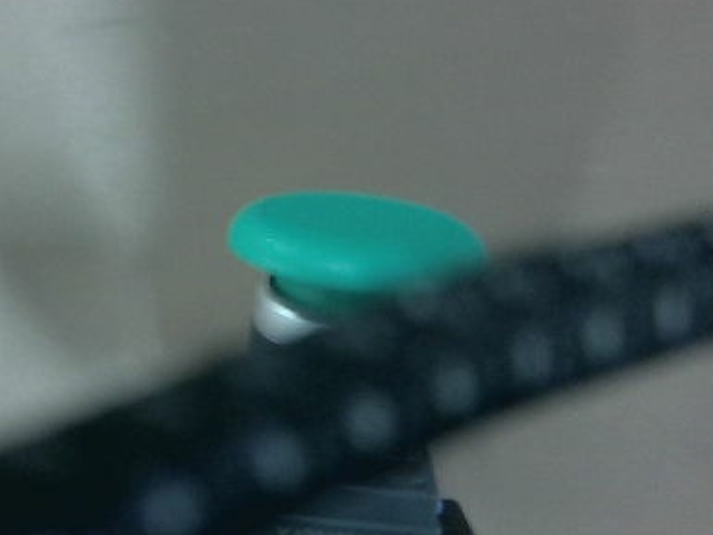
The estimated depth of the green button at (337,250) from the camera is 5.5in.
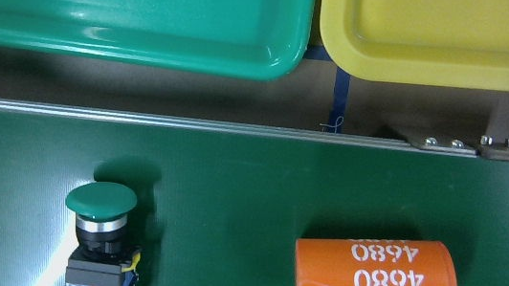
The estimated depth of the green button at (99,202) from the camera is 9.6in.
